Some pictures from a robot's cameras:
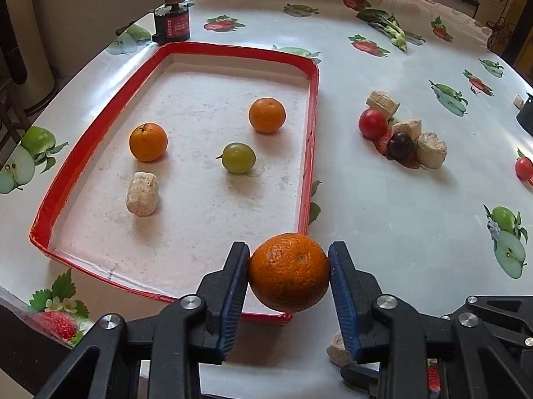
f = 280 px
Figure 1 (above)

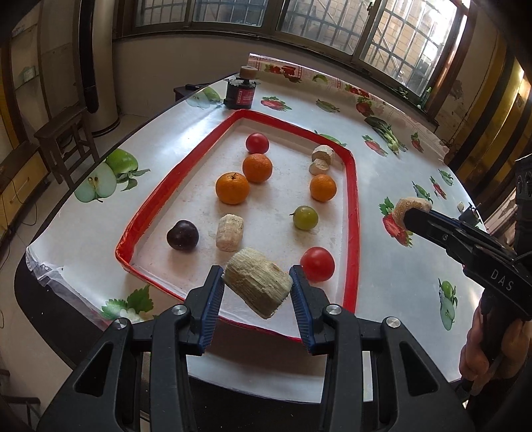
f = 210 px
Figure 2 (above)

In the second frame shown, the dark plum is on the left.
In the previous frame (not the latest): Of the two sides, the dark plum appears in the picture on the right.
